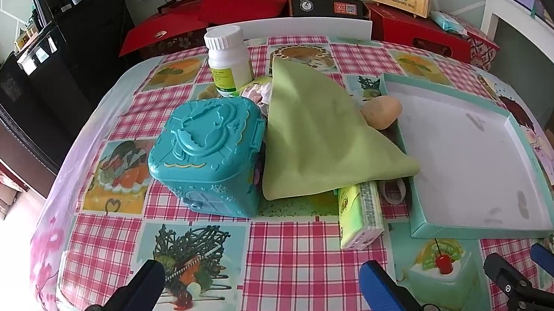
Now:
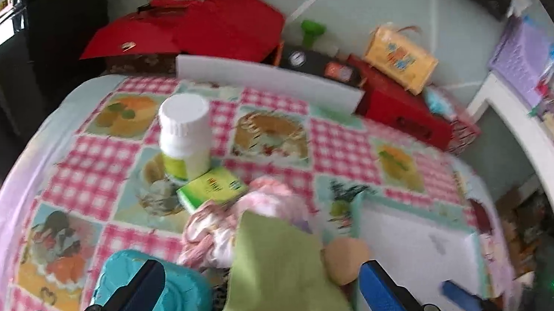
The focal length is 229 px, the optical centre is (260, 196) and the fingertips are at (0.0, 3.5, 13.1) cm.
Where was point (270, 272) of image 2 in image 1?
[304, 87]
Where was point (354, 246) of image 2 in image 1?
[384, 99]
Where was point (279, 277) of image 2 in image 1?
[314, 94]
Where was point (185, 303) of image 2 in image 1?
[238, 109]
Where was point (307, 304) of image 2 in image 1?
[347, 124]
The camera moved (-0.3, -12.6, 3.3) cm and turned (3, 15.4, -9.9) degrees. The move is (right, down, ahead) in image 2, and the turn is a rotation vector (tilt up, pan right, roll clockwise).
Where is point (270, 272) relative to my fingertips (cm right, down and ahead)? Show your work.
Match in image 1: (304, 87)
Lens distortion: too large to triangulate
Depth by eye ≈ 14.4 cm
Right of the camera = (x − centre x) × depth / focal length = (270 − 260) × 14.4 / 229 = 0.6 cm
Down from the camera = (y − centre y) × depth / focal length = (272 − 196) × 14.4 / 229 = 4.8 cm
Offset = (right, down, depth) − fingertips = (0.6, 4.8, 14.4) − (0.0, 3.5, 13.1) = (0.6, 1.3, 1.3) cm
Is that point where the fingertips would close? maybe
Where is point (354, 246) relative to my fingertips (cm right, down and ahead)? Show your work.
Match in image 1: (384, 99)
Lens distortion: too large to triangulate
Depth by eye ≈ 21.3 cm
Right of the camera ≈ 9.4 cm
Down from the camera ≈ 5.0 cm
Offset = (right, down, depth) − fingertips = (9.4, 5.0, 21.3) − (0.0, 3.5, 13.1) = (9.4, 1.5, 8.2) cm
Is that point where the fingertips would close? no
